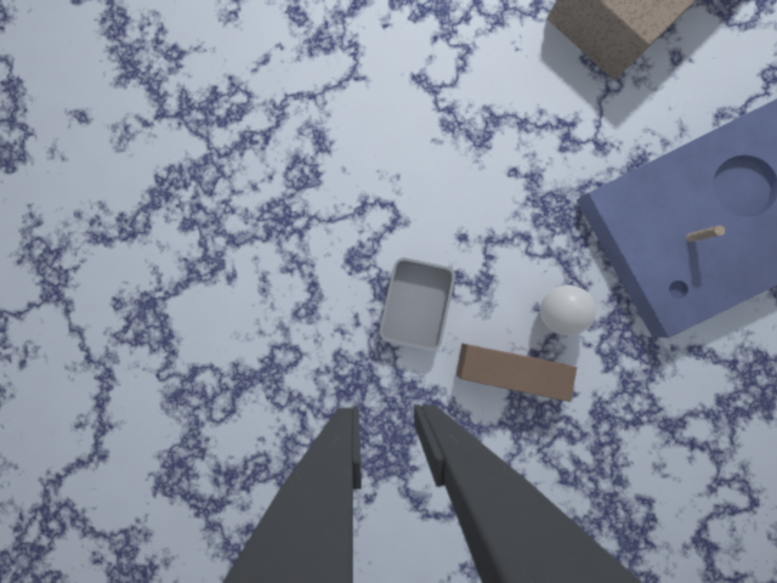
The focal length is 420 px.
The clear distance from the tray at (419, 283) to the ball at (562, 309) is 0.071 meters.
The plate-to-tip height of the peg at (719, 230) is 0.028 meters.
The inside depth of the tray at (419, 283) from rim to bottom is 0.013 meters.
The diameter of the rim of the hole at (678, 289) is 0.015 meters.
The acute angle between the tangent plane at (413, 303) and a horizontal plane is 0°.
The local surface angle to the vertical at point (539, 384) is 90°.
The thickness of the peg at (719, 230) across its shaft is 0.007 meters.
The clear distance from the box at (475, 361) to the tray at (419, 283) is 0.019 meters.
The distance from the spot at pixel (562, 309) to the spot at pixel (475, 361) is 0.076 meters.
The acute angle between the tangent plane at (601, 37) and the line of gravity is 0°.
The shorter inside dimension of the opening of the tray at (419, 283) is 0.047 meters.
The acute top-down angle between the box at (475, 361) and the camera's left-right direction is 11°.
